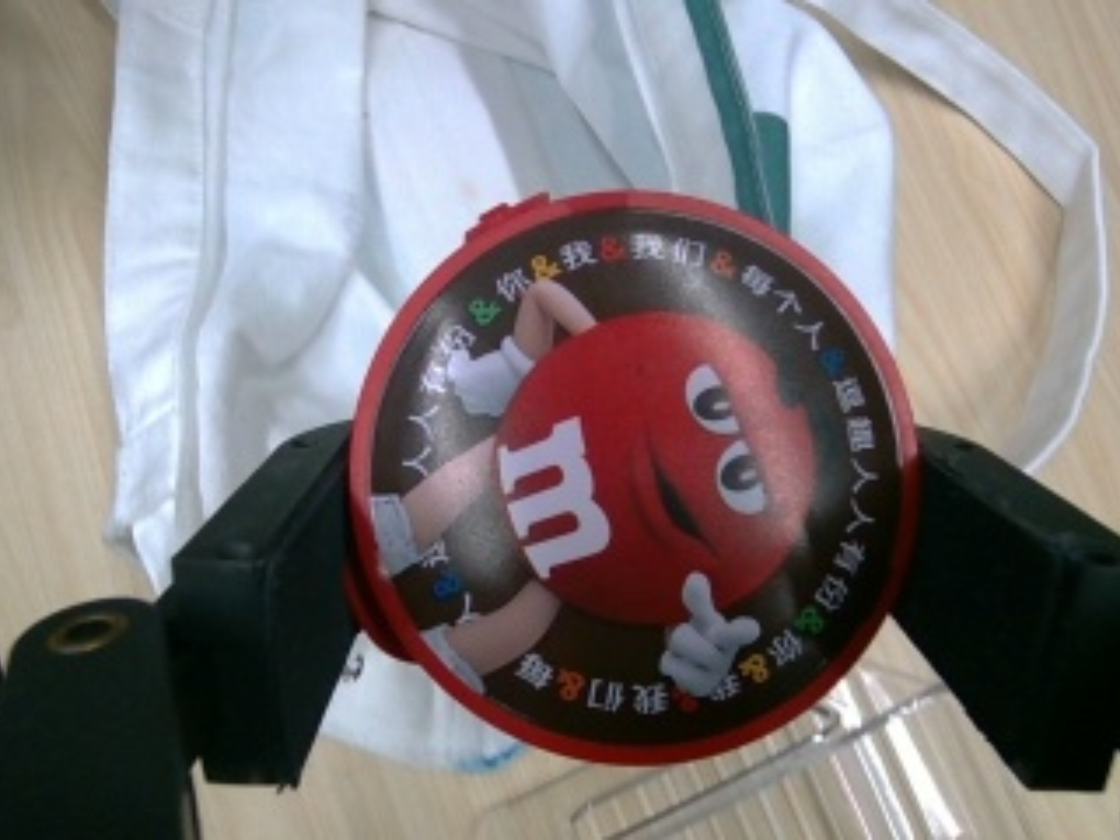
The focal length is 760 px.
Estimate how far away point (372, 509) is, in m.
0.084
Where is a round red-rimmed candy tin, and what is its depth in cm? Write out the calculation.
Pixel: (638, 481)
Edges: (351, 477), (915, 477)
Size in the image = 915 - 351 = 564 px
Real size ≈ 6.4 cm
Depth = focal length · real size / size in the image = 760 · 6.4 / 564 = 8.6 cm
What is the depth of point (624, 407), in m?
0.085
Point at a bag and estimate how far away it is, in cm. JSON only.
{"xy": [334, 127], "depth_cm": 28.6}
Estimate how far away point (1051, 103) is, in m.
0.333
